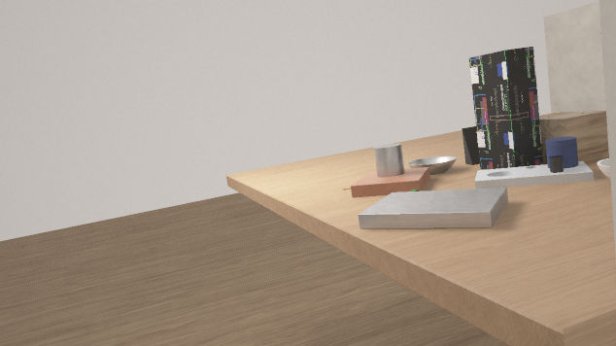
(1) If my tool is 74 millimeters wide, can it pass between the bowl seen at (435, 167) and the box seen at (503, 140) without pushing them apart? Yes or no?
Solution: No
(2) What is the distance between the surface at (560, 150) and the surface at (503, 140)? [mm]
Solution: Roughly 99 millimeters
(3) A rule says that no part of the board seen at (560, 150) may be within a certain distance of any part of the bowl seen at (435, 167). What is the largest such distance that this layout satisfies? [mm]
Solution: Roughly 70 millimeters
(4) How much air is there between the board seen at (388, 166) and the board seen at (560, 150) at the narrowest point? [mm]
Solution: Roughly 74 millimeters
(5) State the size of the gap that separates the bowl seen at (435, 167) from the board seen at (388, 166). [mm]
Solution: Roughly 6 millimeters
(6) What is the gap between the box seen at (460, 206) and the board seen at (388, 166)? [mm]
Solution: Roughly 65 millimeters
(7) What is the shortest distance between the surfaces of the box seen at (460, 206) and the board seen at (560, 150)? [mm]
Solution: Roughly 76 millimeters
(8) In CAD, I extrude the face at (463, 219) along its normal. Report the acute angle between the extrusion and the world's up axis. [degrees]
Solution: Roughly 90 degrees
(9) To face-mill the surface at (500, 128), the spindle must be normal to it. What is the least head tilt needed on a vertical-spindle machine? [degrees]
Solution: Roughly 90 degrees
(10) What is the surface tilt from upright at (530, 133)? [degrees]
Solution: Roughly 0 degrees
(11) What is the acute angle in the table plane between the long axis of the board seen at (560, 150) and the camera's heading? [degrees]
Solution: Roughly 68 degrees
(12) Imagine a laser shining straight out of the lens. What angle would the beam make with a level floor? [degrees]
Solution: Roughly 8 degrees
